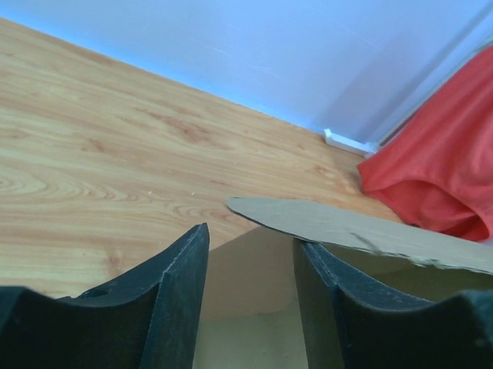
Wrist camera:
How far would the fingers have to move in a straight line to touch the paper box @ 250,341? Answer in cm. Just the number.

26

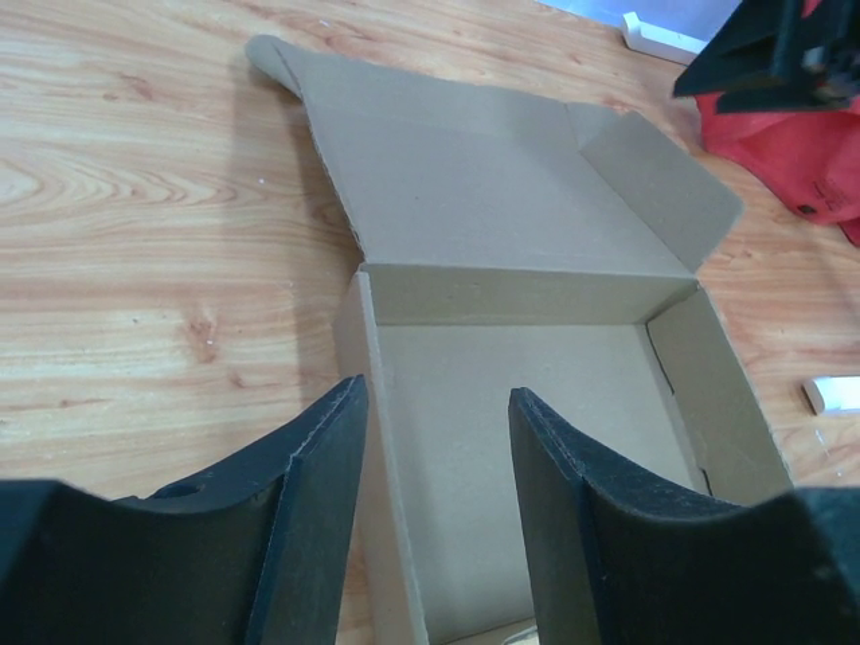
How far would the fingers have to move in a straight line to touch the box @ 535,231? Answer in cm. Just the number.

24

